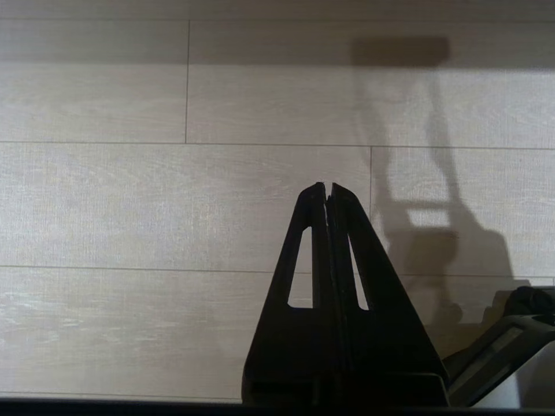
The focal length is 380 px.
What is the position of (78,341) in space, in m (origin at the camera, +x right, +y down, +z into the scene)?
(-0.312, 0.209, 0.598)

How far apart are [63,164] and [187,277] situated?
265mm

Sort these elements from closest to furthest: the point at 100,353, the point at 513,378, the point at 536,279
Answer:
the point at 513,378 < the point at 536,279 < the point at 100,353

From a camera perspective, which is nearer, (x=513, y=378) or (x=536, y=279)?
(x=513, y=378)

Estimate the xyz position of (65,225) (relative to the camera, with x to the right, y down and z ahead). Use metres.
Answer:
(-0.332, 0.028, 0.603)

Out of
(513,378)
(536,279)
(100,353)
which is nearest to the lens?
(513,378)

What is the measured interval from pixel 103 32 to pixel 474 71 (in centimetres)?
58.1

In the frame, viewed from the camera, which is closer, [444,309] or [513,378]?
[513,378]

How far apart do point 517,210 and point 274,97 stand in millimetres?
409

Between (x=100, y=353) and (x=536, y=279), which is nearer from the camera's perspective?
(x=536, y=279)

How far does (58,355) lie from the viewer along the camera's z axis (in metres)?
0.60

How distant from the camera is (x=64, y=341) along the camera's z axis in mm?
600

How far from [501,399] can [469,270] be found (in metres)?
0.27

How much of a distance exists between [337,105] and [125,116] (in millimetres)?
332

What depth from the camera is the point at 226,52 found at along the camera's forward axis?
590 millimetres

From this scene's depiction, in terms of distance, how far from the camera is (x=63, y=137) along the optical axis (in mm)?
606

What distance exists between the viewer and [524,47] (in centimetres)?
55.6

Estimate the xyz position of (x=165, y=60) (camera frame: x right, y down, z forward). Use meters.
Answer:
(-0.174, -0.231, 0.597)

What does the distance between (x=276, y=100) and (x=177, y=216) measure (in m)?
0.24

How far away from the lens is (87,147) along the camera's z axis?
603 mm

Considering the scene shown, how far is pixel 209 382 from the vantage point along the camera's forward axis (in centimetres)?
58.1

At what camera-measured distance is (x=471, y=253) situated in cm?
55.9

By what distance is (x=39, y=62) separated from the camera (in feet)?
2.00
